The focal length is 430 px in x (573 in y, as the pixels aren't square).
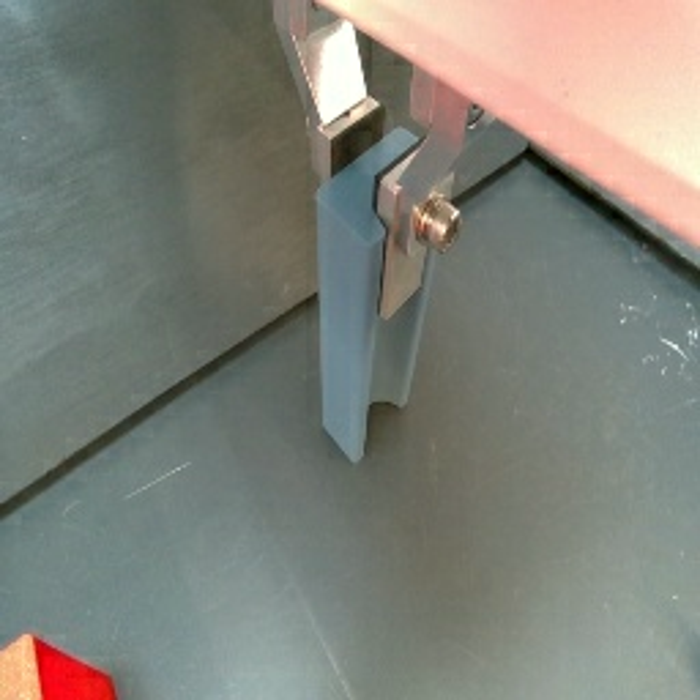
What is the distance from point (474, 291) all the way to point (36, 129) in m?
0.220

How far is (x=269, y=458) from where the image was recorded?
0.648 feet

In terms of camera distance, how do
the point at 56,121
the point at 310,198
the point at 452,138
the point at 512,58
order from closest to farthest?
the point at 512,58 → the point at 452,138 → the point at 56,121 → the point at 310,198

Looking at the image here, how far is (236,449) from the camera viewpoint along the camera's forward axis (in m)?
0.200

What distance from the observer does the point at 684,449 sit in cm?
19.4

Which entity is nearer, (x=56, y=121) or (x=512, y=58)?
(x=512, y=58)

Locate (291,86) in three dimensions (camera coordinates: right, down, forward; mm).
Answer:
(-27, -105, 223)

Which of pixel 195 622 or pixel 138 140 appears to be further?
pixel 138 140

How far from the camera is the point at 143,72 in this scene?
0.194 m

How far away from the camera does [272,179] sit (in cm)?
22.2

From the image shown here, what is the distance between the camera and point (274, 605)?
0.547 feet

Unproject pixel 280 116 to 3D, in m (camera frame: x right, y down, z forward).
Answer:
(-0.032, -0.093, 0.222)

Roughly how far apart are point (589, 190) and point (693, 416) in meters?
0.129

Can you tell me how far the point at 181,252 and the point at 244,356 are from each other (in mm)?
50

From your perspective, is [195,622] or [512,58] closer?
[512,58]

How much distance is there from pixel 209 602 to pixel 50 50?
0.184 m

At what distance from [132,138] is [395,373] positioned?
14.4 centimetres

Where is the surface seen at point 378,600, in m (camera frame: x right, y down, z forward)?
(0.014, 0.073, 0.167)

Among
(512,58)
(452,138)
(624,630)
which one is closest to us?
(512,58)

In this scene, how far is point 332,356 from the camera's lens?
0.170 meters

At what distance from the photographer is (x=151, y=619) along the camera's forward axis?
0.542ft

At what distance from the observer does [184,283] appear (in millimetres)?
207

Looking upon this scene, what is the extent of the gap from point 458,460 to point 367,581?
5.8cm
